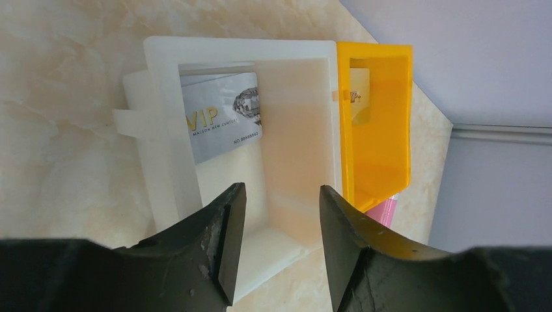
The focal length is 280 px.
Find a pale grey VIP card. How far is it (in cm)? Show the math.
Position in the image: (221, 99)
Edge pixels: (218, 75), (227, 152)
Size in pixels = sqrt((227 - 218)**2 + (152 - 75)**2) = 78 px
Actual size ~ 5.7 cm
Distance = focal length * actual size / size in pixels = 280 * 5.7 / 78 = 20.5 cm
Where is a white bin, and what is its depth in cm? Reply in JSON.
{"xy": [288, 164], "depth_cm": 23.8}
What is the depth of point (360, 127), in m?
0.309
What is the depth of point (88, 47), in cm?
15.7
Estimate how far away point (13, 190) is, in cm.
14.3
